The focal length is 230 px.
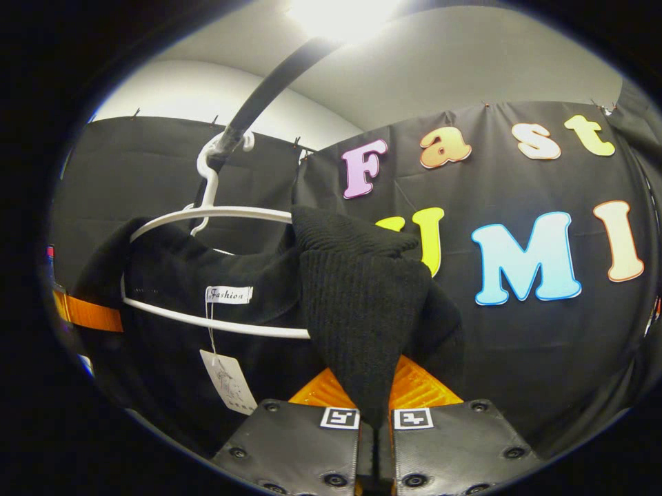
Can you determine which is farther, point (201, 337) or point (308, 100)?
point (308, 100)

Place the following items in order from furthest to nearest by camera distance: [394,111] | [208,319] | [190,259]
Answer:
[394,111], [190,259], [208,319]

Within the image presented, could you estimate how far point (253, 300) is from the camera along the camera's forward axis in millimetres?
173

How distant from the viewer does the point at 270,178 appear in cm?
126.4

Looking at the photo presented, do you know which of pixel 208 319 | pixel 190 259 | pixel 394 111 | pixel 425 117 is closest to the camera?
pixel 208 319

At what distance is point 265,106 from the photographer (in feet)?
0.421

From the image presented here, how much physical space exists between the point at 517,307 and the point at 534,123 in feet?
2.679

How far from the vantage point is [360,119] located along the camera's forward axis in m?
2.414

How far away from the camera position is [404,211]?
822 mm

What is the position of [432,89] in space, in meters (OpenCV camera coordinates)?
(0.945, -1.959, 1.592)

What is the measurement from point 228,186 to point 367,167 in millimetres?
906

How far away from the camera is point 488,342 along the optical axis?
505 mm

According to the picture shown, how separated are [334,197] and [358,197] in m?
0.136

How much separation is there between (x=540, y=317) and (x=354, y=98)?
2.798 m

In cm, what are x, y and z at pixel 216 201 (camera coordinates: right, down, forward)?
(-76.7, -33.9, 129.0)

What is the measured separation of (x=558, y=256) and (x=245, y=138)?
2.543ft

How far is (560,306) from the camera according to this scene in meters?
0.353

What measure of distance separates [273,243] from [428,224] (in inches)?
29.63

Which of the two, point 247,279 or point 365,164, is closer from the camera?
point 247,279

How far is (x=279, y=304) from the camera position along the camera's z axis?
0.165 metres

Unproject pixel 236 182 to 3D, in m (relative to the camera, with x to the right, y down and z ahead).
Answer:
(-0.630, -0.467, 1.289)

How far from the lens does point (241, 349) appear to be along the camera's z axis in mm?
165

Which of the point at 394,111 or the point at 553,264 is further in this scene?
the point at 394,111
